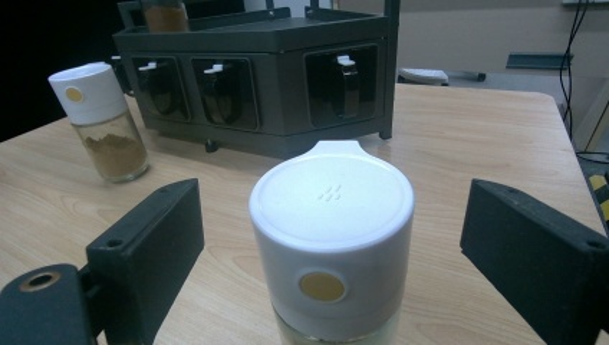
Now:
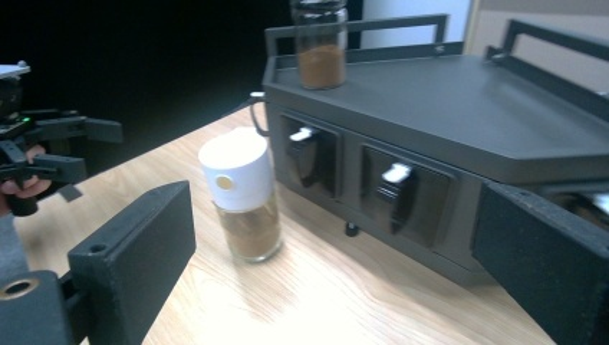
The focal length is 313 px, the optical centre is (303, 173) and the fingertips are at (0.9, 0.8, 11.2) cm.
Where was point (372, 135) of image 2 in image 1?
[196, 50]
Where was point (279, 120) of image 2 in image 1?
[131, 61]
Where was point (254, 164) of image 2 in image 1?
[101, 76]
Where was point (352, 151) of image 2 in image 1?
[188, 69]
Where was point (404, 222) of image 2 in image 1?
[236, 118]
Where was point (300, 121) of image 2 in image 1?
[147, 57]
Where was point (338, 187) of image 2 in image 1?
[188, 109]
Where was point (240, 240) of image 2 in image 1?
[103, 157]
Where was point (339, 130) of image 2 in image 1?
[175, 54]
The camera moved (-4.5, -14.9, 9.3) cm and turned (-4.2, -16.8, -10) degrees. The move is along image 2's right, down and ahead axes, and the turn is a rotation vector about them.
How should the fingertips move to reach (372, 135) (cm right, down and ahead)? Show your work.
Same point in image 1: (196, 50)
Lens distortion: small
Without the rotation = (196, 50) rotated by (4.2, 16.8, 10) degrees = (314, 20)
Shift in y = 20 − 135 = -115 px
Pixels from centre = 20 − 173 = -153 px
Depth = (focal length × move down − pixels from centre × move ahead) / shift = (313 × (-14.9) − (-153) × 9.3) / (-115) = (-4663.7 − (-1422.9)) / (-115) = -3240.8 / (-115) = 28.2 cm
Right of the camera = (x − centre x) × depth / focal length = (372 − 303) × 28.2 / 313 = 6.2 cm
Down from the camera = (y − centre y) × depth / focal length = (135 − 173) × 28.2 / 313 = -3.4 cm
From the fingertips = (right, down, depth) − fingertips = (6.2, -3.4, 28.2) − (0.9, 0.8, 11.2) = (5.3, -4.2, 17.0) cm
Is that point where the fingertips would close? no
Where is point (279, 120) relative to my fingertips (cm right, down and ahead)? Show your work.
Same point in image 1: (131, 61)
Lens distortion: small
Without the rotation = (131, 61) rotated by (4.2, 16.8, 10) degrees = (254, 28)
Shift in y = 28 − 120 = -92 px
Pixels from centre = 28 − 173 = -145 px
Depth = (focal length × move down − pixels from centre × move ahead) / shift = (313 × (-14.9) − (-145) × 9.3) / (-92) = (-4663.7 − (-1348.5)) / (-92) = -3315.2 / (-92) = 36.0 cm
Right of the camera = (x − centre x) × depth / focal length = (279 − 303) × 36.0 / 313 = -2.8 cm
Down from the camera = (y − centre y) × depth / focal length = (120 − 173) × 36.0 / 313 = -6.1 cm
From the fingertips = (right, down, depth) − fingertips = (-2.8, -6.1, 36.0) − (0.9, 0.8, 11.2) = (-3.7, -6.9, 24.8) cm
Is that point where the fingertips would close? no
